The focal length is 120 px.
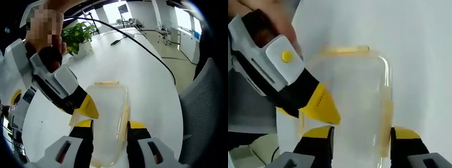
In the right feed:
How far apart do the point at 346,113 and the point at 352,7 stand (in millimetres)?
219

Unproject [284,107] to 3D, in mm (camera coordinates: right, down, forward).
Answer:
(-72, 31, 140)

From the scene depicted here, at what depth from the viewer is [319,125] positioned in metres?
0.22

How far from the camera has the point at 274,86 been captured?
0.259 ft

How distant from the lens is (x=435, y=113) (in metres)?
0.14

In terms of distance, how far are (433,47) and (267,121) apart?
0.42 metres

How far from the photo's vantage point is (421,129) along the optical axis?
147 mm

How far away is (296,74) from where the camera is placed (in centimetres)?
7.6

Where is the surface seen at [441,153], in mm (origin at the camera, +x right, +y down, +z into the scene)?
(168, 130, 123)

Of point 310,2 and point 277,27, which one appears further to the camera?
point 310,2

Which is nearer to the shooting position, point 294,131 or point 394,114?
point 394,114

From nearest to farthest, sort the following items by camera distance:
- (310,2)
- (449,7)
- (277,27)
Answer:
1. (277,27)
2. (449,7)
3. (310,2)

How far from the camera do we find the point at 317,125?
0.23 meters

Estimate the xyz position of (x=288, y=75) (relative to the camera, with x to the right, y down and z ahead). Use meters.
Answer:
(-0.034, -0.005, 0.071)

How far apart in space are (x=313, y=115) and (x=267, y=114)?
0.899 ft

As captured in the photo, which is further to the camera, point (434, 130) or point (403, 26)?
point (403, 26)

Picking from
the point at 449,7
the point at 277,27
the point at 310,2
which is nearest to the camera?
the point at 277,27

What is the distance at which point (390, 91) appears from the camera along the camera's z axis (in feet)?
0.57

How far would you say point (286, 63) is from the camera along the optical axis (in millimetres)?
69

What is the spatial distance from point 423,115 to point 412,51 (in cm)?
10.7

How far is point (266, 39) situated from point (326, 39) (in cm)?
17.6

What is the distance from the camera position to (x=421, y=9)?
15.8 cm

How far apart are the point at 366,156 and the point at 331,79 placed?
156 millimetres
